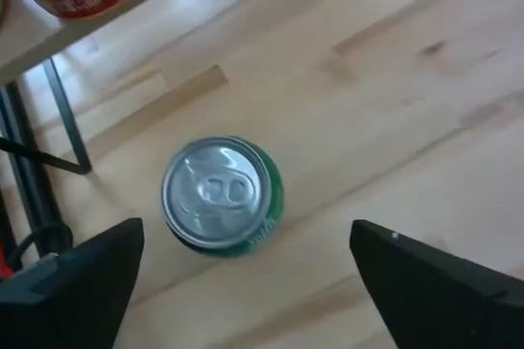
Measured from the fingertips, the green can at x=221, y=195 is 4.1 centimeters away.
